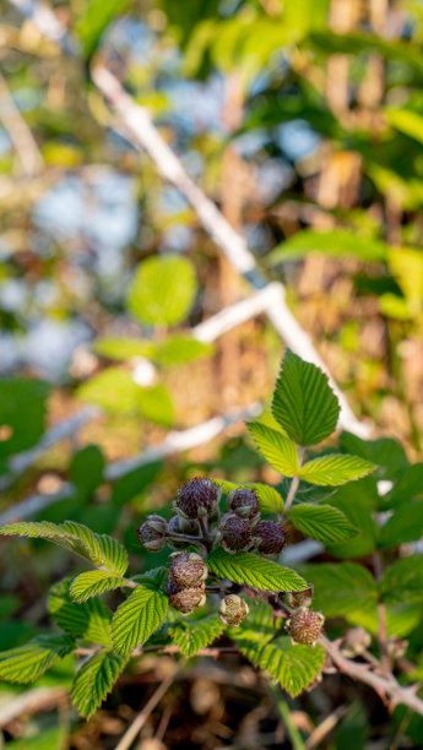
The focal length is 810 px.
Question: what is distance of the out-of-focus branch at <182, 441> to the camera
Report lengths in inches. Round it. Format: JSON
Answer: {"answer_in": 16}

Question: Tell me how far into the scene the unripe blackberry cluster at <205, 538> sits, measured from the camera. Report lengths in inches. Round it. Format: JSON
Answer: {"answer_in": 8}

